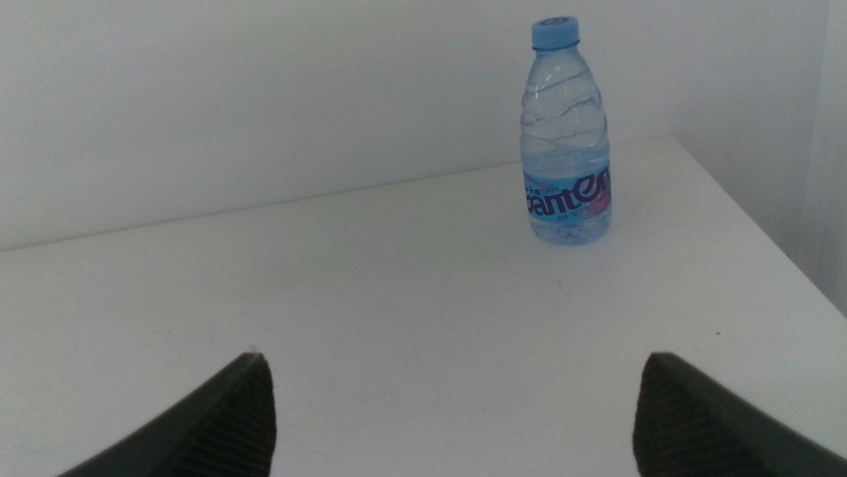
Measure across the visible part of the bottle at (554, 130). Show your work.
True size ≈ 6.2 cm
Edges: (521, 132), (607, 129)
Size in pixels = √((607 − 521)² + (132 − 129)²) = 86 px
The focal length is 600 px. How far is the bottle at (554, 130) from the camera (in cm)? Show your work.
Distance = focal length × true size / size in pixels = 600 × 6.2 / 86 = 43.3 cm
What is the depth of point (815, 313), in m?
0.35
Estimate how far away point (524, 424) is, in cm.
32.1
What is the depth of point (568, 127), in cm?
42.7
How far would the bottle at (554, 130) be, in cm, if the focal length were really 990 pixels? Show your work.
Distance = focal length × true size / size in pixels = 990 × 6.2 / 86 = 71.4 cm
